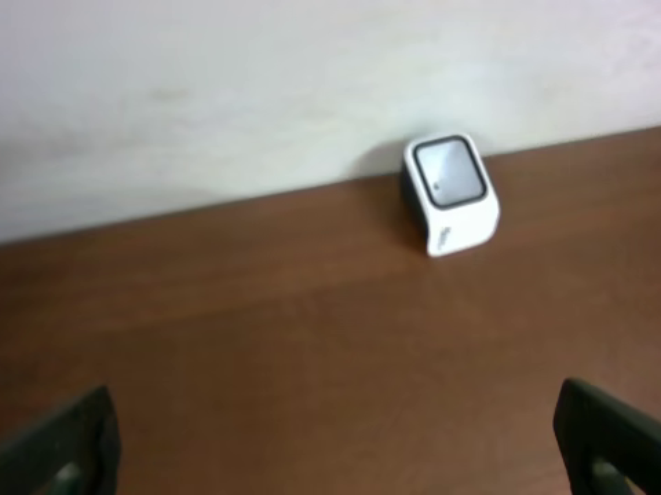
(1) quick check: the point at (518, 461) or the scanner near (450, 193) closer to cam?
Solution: the point at (518, 461)
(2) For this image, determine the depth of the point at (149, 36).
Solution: 0.400 m
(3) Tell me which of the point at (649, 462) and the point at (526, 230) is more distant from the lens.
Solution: the point at (526, 230)
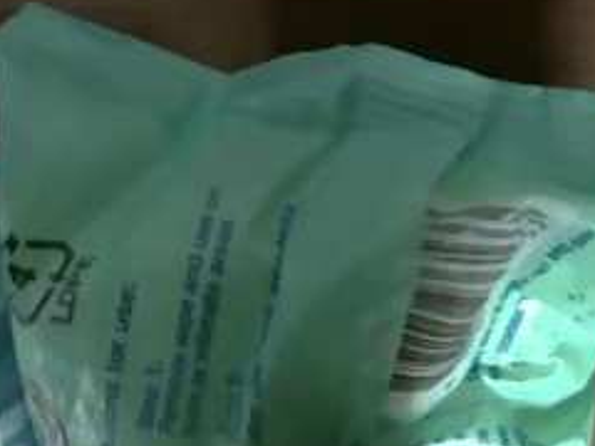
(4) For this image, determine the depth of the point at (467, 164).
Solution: 0.079 m
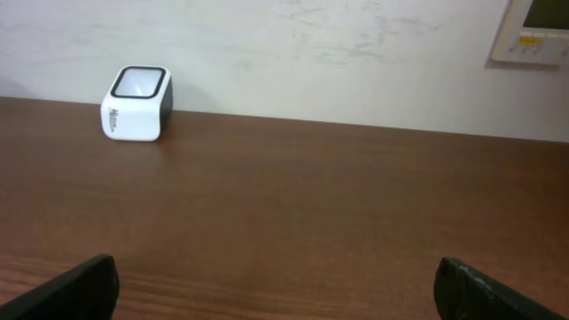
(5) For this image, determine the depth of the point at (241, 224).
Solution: 0.369 m
